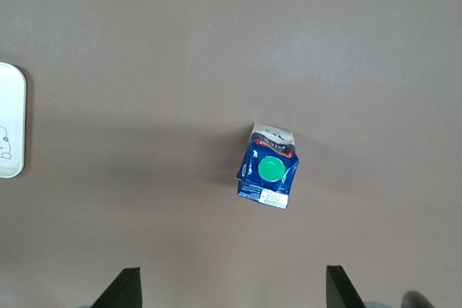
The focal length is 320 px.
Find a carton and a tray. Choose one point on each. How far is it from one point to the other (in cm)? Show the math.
Carton: at (269, 175), depth ≈ 41.1 cm
Tray: at (8, 124), depth ≈ 59.8 cm
Difference in the image plane ≈ 50.0 cm
Depth difference = 59.8 − 41.1 = 18.7 cm
Straight-line distance = √(difference in the image plane² + depth difference²) = √(50.0² + 18.7²) = 53.4 cm
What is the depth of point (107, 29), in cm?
56.7
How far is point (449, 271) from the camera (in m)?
0.66
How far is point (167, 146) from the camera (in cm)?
61.1
